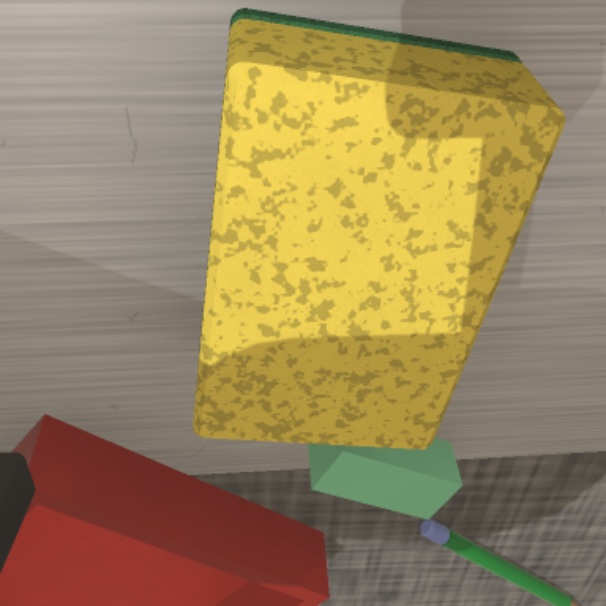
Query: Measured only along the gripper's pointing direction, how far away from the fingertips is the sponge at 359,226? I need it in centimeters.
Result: 4.7 cm ahead.
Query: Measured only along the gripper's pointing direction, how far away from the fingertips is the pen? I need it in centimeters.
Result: About 9.6 cm, forward only.
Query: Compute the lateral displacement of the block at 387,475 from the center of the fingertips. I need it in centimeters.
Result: Estimate: 2.0 cm to the right.
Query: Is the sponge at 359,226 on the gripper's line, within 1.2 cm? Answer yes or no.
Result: no
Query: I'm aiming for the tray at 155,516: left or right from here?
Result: The tray? left.
